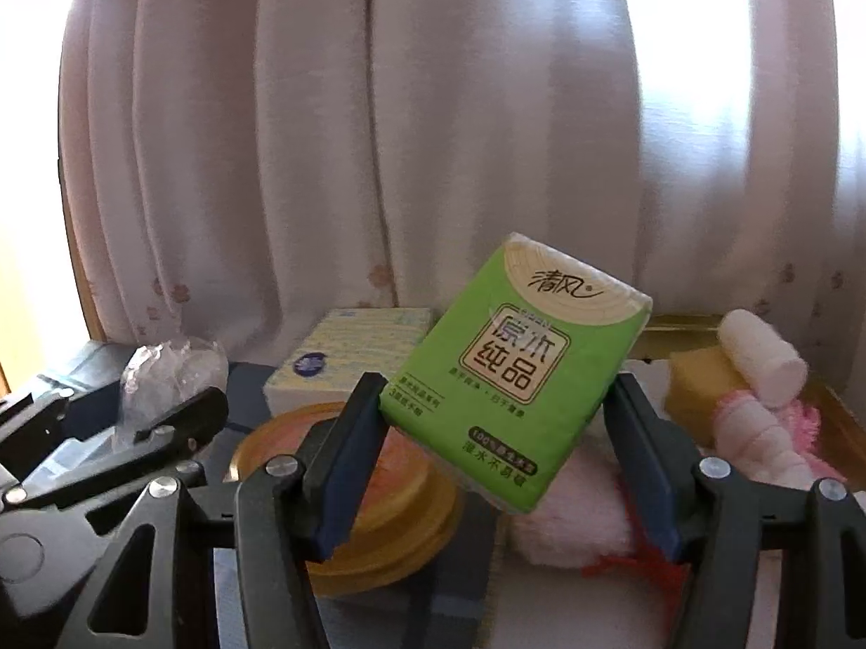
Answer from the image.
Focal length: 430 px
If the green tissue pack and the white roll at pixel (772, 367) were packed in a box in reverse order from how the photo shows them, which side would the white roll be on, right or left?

left

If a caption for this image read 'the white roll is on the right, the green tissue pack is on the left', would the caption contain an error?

no

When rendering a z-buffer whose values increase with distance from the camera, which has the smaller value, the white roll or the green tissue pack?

the green tissue pack

